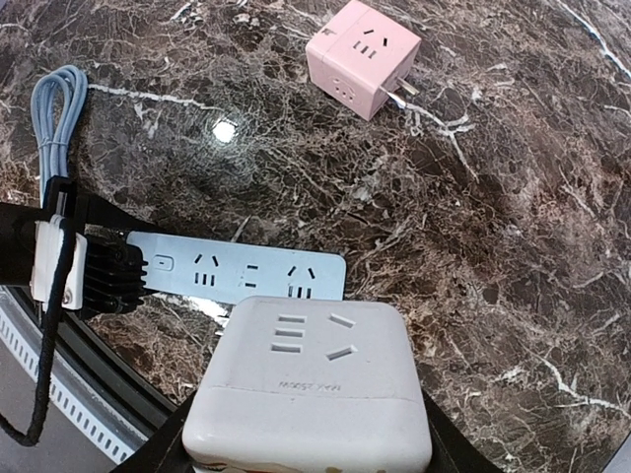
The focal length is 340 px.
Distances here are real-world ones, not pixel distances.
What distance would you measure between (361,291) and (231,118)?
17.6 centimetres

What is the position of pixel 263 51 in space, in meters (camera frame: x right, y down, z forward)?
(-0.037, -0.164, 0.267)

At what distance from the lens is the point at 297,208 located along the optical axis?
0.261 m

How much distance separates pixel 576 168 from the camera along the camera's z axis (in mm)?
238

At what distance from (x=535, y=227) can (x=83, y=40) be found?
0.508 metres

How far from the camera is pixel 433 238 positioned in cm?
25.0

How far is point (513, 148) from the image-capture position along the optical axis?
24.5 cm

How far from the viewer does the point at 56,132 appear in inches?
10.49

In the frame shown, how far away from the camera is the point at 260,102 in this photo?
0.872 ft

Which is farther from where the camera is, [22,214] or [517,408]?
[517,408]

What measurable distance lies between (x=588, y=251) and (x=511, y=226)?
0.092m

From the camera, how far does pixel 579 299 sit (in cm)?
23.5

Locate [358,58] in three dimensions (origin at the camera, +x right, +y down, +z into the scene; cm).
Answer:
(3.4, -11.7, 20.0)

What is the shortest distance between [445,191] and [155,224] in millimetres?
242

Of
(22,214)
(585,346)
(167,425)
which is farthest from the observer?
(585,346)

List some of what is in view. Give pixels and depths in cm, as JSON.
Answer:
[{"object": "white cube plug", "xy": [311, 378], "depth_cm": 7.6}]

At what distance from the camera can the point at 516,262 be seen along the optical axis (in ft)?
0.797

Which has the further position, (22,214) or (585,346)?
(585,346)
